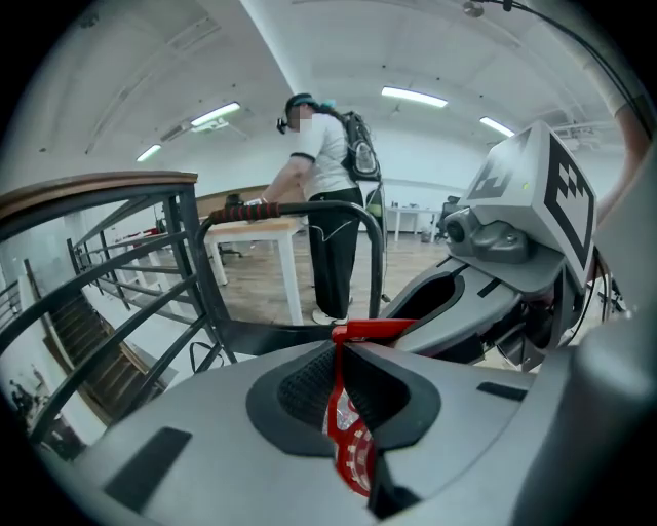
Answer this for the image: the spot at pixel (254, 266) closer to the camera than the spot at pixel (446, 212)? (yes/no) yes
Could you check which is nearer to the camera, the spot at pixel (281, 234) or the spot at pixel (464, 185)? spot at pixel (281, 234)
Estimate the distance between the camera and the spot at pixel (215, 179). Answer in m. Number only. 3.60
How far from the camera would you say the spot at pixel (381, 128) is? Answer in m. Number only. 3.14
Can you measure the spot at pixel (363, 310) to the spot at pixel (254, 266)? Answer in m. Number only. 1.80
